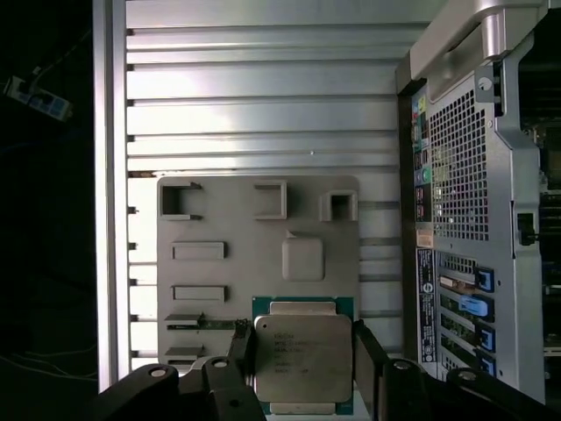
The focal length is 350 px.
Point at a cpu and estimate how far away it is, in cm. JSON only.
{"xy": [302, 354], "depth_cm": 14.9}
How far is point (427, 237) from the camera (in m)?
0.335
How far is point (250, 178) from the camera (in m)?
0.375
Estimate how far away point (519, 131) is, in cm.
22.4
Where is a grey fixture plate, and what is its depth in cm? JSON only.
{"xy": [218, 218], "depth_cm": 37.5}
